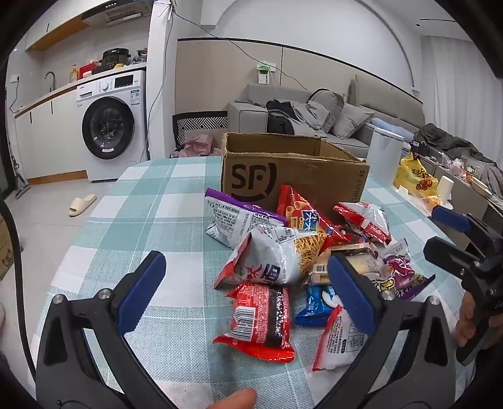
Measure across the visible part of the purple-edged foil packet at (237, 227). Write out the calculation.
Actual span ≈ 6.2 cm
Endpoints: (230, 247), (247, 203)
Span in pixels = √((247 - 230)² + (247 - 203)²) = 47 px
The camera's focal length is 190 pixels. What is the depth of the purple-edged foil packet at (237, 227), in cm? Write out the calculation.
Distance from the camera = focal length × actual span / span in pixels = 190 × 6.2 / 47 = 25.1 cm
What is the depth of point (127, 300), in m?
0.061
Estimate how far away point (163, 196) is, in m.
0.402
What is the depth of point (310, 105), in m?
1.699
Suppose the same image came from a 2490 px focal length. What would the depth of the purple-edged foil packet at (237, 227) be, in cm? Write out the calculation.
Distance from the camera = focal length × actual span / span in pixels = 2490 × 6.2 / 47 = 328.5 cm
